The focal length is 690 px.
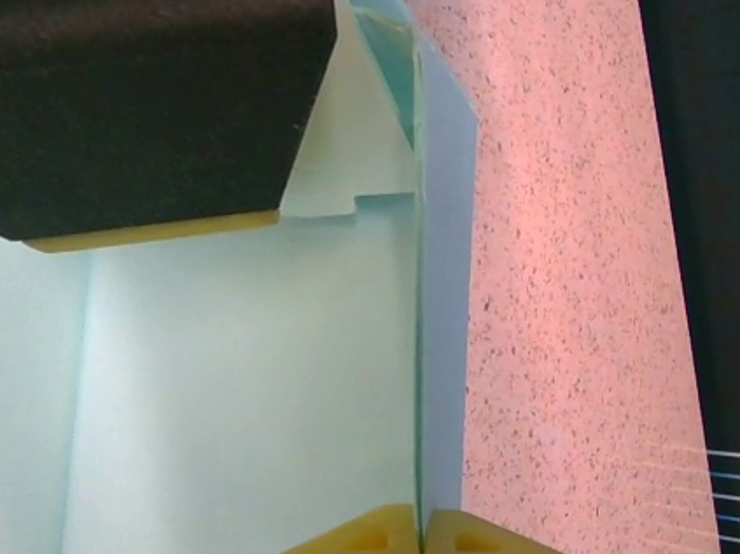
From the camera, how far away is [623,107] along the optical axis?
395mm

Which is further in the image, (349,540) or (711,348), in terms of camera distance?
(711,348)

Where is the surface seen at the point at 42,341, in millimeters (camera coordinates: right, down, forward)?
(-78, 15, 167)

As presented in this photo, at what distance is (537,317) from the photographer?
319mm

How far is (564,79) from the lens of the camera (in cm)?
34.6

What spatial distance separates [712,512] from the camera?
47.9 centimetres

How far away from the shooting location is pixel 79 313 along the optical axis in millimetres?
176

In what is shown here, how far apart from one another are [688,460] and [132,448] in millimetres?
394

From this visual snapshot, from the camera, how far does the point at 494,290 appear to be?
29.4cm

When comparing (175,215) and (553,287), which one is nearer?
(175,215)

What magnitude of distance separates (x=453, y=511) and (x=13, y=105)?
6.9cm

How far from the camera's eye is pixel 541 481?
1.036 feet

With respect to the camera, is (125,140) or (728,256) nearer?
(125,140)

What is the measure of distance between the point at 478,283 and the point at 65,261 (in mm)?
165

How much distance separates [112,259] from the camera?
183mm

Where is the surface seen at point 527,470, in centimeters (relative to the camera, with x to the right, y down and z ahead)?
(7.2, 8.9, 30.8)

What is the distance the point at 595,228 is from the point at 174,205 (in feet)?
1.013
